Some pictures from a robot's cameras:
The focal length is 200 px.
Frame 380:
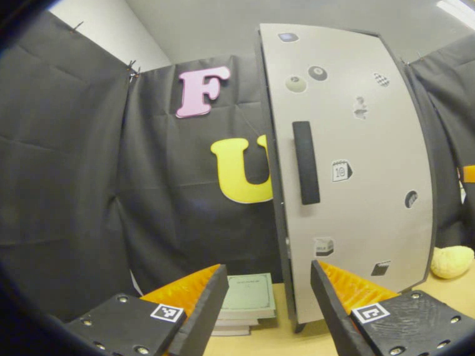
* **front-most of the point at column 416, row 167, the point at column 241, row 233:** point at column 416, row 167
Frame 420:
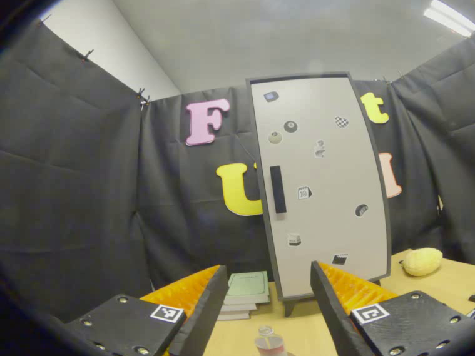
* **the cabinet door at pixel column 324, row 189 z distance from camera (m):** 0.591
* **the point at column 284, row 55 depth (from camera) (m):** 2.299
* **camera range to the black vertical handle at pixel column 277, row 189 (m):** 0.614
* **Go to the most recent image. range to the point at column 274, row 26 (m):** 1.800
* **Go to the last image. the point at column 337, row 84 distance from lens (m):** 0.639
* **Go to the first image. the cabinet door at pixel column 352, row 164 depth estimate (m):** 0.355
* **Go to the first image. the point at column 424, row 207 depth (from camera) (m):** 0.318
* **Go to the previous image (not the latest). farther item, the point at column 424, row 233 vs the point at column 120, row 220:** point at column 120, row 220
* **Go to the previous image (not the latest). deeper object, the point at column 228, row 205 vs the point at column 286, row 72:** point at column 228, row 205
